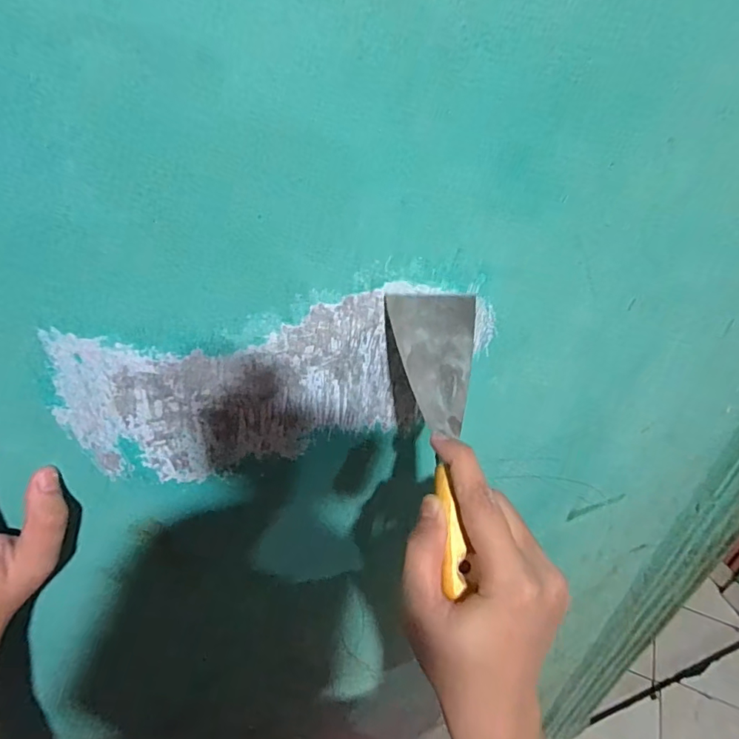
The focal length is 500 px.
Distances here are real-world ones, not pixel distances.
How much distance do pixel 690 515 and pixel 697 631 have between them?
1.146m

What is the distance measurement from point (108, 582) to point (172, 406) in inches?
5.97

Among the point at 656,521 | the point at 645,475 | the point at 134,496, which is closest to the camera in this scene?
the point at 134,496

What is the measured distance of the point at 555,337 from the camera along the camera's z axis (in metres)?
0.351

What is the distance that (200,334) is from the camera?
248mm

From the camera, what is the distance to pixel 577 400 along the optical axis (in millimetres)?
412

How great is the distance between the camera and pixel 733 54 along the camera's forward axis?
10.40 inches

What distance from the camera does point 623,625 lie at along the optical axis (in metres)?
0.822

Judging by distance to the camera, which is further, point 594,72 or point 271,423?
point 271,423

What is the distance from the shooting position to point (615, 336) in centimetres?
37.6

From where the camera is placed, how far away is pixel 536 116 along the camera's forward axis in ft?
0.805

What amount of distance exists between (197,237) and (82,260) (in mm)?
46

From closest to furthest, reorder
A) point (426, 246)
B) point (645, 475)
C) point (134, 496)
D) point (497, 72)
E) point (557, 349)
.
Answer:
point (497, 72)
point (426, 246)
point (134, 496)
point (557, 349)
point (645, 475)

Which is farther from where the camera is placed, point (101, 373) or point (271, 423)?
point (271, 423)

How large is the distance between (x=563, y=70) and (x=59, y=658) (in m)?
0.477

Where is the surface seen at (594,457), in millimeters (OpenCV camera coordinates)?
(215, 84, 478)

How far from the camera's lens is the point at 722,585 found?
5.395ft

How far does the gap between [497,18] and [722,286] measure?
0.947 ft

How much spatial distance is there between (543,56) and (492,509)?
0.698 ft

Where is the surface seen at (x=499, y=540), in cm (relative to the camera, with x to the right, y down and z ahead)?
(6.2, 8.2, 23.9)

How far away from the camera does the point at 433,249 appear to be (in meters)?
0.270

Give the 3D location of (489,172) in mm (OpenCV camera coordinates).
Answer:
(61, -100, 254)
